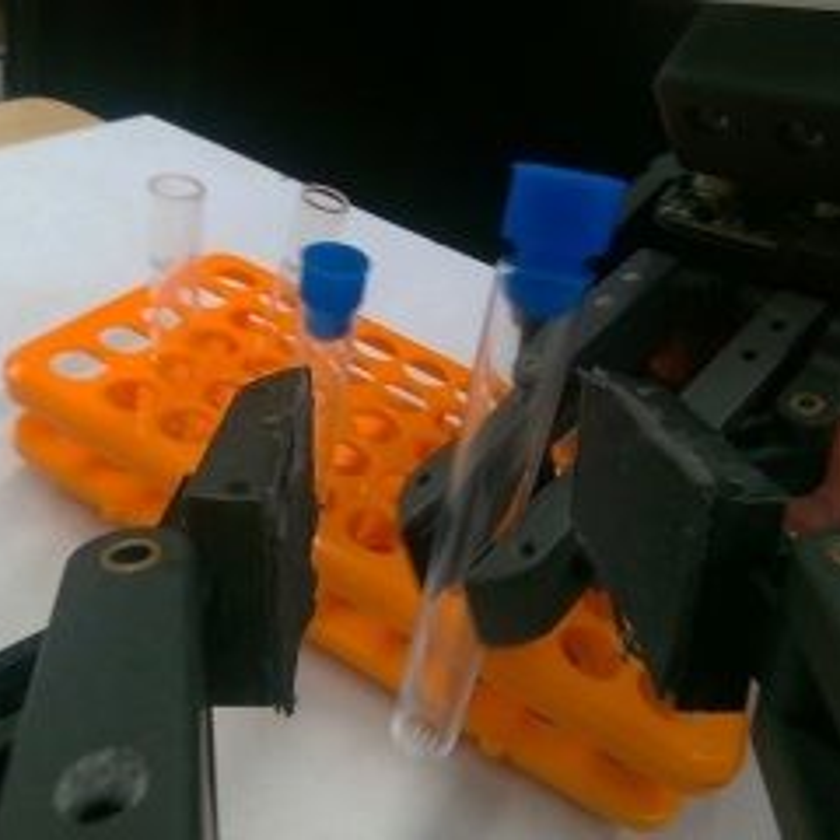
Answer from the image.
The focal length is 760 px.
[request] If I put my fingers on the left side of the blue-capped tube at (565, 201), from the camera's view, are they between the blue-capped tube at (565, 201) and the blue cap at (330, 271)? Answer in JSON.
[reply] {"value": "yes"}
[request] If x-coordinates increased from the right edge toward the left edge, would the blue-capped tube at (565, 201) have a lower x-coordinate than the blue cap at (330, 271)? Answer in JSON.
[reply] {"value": "yes"}
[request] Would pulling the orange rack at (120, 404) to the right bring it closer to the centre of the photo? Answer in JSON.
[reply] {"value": "yes"}
